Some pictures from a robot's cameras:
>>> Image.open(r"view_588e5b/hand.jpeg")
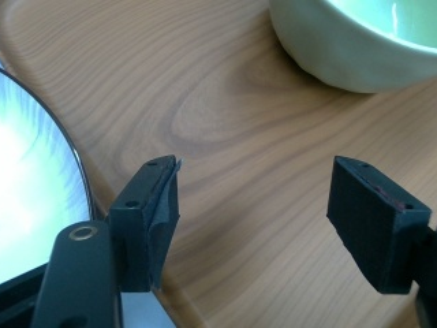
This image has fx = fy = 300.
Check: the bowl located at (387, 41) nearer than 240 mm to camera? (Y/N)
Y
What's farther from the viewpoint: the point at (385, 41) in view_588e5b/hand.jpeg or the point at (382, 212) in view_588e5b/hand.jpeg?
point at (385, 41) in view_588e5b/hand.jpeg
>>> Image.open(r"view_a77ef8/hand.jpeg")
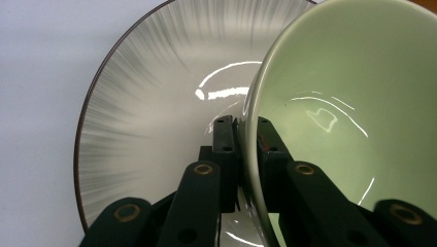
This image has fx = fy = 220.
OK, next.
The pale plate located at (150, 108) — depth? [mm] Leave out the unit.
118
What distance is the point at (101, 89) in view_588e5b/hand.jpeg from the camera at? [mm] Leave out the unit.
153
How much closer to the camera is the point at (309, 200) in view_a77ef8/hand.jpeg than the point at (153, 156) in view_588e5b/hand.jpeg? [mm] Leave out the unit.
90
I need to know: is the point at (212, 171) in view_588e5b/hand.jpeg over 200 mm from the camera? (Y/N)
N
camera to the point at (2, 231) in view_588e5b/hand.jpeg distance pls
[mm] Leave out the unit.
124
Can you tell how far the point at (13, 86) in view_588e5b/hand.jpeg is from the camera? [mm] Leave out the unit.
121
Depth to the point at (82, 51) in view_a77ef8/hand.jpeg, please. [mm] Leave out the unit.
120
